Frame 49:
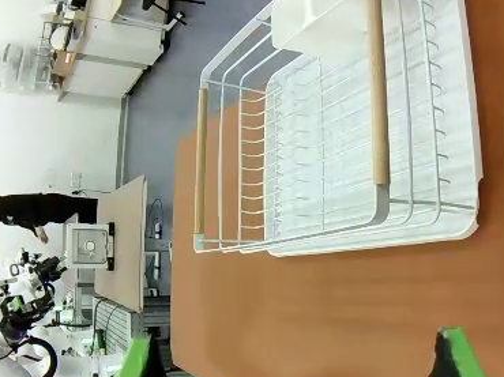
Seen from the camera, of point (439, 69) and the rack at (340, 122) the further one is the rack at (340, 122).
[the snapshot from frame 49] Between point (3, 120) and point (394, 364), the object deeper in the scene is point (3, 120).
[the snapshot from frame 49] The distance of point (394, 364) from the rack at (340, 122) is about 34.5 cm.
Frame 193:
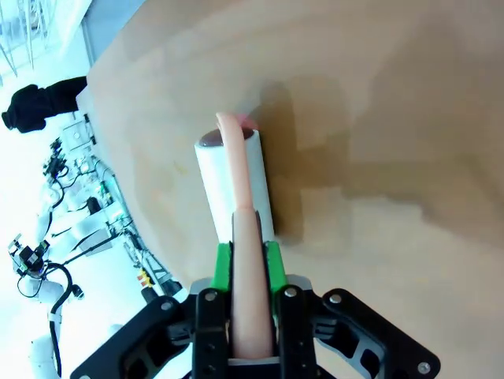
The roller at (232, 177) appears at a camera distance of 16.6 cm.
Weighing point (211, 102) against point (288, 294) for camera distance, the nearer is point (288, 294).
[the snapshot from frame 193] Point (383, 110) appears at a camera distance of 12.7 cm.
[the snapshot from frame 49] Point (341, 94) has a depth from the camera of 70.3 cm.
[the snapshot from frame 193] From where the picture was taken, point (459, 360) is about 13.0 cm away.
